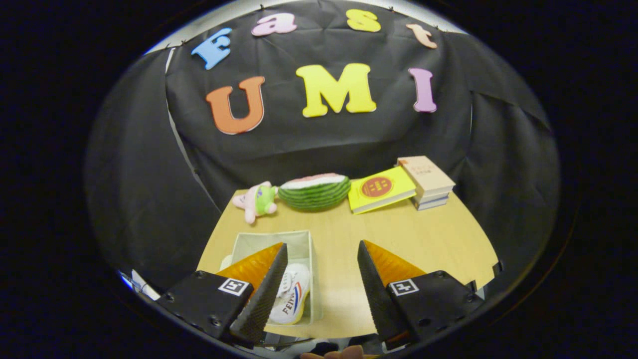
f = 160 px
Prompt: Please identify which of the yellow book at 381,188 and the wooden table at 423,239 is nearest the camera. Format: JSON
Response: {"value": "wooden table"}

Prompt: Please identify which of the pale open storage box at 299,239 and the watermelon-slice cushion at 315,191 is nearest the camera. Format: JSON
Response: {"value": "pale open storage box"}

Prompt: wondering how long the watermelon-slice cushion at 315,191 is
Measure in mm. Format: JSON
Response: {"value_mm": 276}

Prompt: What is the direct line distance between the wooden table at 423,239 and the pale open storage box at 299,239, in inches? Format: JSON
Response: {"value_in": 17.3}

